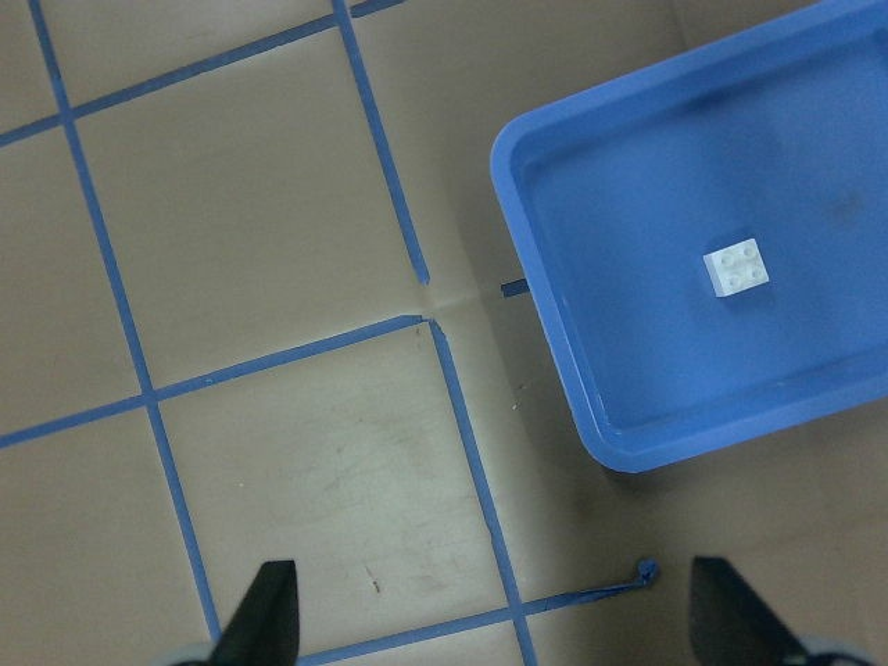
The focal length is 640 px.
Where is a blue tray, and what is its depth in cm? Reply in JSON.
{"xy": [751, 135], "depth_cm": 47.1}
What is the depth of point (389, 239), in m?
0.503
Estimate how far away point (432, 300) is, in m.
0.501
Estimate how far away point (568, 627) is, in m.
0.496
